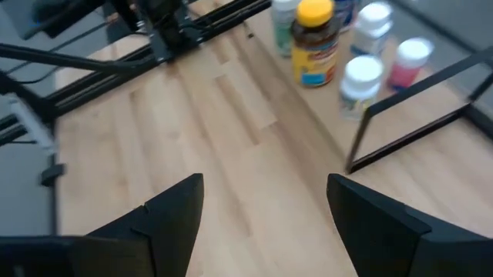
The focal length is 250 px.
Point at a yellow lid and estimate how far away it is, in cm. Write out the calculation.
Pixel: (310, 11)
Opposite edges: (296, 13), (332, 13)
Apparent size = 332 - 296 = 36 px
Actual size ~ 4.7 cm
Distance = focal length * actual size / apparent size = 250 * 4.7 / 36 = 32.6 cm
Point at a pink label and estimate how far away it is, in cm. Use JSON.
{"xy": [403, 75], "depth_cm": 36.5}
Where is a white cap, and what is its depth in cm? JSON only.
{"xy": [414, 49], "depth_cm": 33.9}
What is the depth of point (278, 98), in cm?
50.5
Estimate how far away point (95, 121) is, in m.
0.591
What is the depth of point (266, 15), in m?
0.564
